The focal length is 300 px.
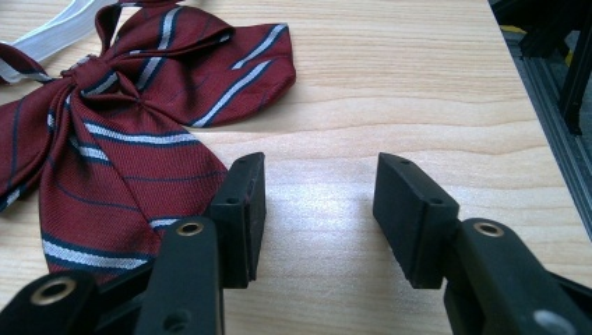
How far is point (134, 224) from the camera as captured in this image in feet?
0.34

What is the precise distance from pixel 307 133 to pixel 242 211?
0.07m

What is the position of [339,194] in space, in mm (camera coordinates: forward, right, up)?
(116, 17, -11)

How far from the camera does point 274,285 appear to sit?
100mm

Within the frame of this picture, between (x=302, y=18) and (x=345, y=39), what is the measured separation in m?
0.03

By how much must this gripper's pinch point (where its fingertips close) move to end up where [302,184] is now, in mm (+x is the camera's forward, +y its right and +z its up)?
(5, -6, 0)

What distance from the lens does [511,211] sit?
112 millimetres

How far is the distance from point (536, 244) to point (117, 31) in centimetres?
19.6

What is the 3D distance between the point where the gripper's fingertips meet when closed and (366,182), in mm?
20

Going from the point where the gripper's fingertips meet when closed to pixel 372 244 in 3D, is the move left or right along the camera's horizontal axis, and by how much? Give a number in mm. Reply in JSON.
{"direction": "right", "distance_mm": 18}

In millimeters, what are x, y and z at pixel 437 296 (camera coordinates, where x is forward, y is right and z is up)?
(99, 47, -42)

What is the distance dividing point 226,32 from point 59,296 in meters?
0.13

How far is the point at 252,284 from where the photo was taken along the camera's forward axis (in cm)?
10.1

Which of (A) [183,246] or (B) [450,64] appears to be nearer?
(A) [183,246]

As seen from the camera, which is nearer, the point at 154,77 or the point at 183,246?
the point at 183,246

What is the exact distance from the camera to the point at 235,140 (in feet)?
0.42

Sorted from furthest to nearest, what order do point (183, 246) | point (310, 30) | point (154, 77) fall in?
point (310, 30), point (154, 77), point (183, 246)

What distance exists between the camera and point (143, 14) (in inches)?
5.65

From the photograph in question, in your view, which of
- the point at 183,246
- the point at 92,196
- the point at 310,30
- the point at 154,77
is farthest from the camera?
the point at 310,30

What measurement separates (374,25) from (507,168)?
9.9cm

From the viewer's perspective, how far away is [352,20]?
0.17 meters

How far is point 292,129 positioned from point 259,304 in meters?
0.07

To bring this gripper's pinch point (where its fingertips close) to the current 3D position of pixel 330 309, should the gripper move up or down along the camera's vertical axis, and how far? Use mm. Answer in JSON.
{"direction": "down", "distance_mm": 39}

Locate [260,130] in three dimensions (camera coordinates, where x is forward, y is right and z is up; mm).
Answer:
(130, -15, 16)

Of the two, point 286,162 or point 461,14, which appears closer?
point 286,162

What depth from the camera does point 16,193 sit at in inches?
4.38

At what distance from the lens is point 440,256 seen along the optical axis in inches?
2.76
